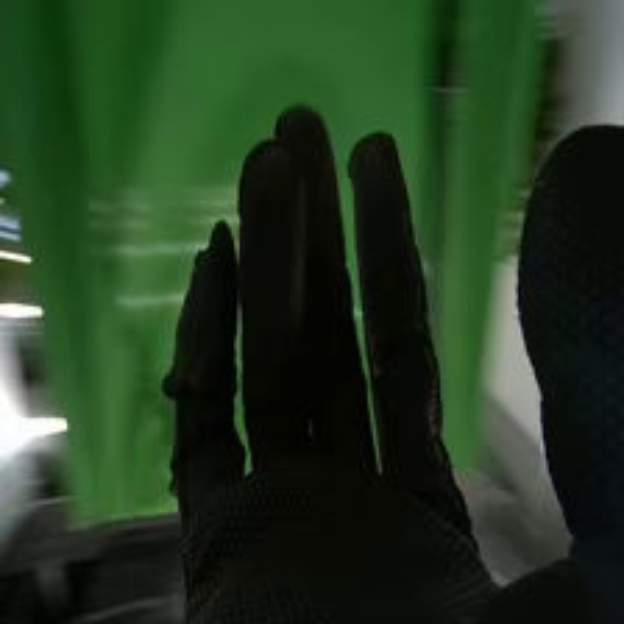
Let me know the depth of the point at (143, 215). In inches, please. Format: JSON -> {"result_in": 41.6}
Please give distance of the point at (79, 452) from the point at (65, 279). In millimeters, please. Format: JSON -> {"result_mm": 412}
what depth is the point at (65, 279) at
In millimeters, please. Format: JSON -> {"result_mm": 1050}
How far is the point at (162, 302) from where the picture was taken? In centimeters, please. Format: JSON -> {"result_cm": 113.4}
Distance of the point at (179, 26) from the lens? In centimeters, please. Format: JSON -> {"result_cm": 97.5}
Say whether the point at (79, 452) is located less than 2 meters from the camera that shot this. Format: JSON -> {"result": true}
